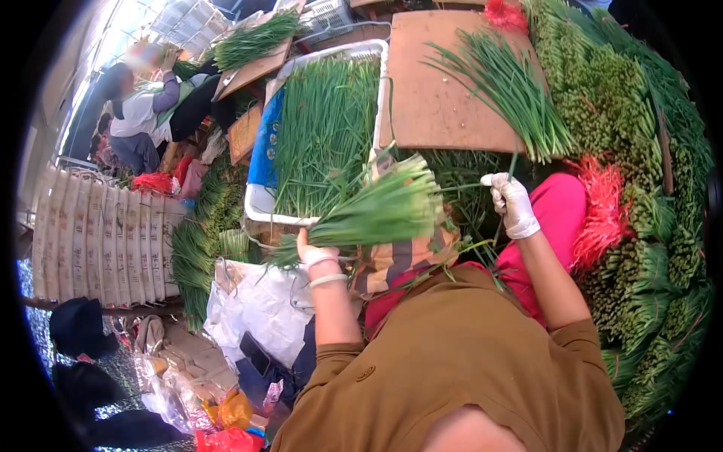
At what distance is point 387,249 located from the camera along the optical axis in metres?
0.454

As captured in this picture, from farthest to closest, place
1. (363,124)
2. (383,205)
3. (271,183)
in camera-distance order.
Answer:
1. (271,183)
2. (363,124)
3. (383,205)

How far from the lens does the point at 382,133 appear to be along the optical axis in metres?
0.541

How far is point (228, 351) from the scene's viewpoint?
0.665 metres

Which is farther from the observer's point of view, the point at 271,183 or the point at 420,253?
the point at 271,183

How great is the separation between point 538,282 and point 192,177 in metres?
1.636

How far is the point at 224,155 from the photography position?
121.6 centimetres

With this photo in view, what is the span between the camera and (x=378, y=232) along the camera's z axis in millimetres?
412

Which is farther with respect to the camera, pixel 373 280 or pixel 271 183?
pixel 271 183

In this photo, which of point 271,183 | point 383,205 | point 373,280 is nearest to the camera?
point 383,205

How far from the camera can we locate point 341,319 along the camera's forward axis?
0.398 metres

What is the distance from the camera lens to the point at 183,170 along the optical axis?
40.58 inches

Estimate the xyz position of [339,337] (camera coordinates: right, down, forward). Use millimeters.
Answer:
(-55, 198, 380)

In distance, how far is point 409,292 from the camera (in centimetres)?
44.6

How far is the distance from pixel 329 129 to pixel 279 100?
286 millimetres

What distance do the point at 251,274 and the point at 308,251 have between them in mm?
313

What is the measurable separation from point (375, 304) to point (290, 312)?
256mm

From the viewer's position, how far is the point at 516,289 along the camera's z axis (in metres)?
0.395

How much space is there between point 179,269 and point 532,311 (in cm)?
154.4

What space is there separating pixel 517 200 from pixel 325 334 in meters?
0.411

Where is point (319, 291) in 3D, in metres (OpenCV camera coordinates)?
(-0.097, 0.125, 0.427)

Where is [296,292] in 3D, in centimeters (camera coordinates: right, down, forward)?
(-20.1, 17.9, 59.1)

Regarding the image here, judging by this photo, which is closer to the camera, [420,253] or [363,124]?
[420,253]
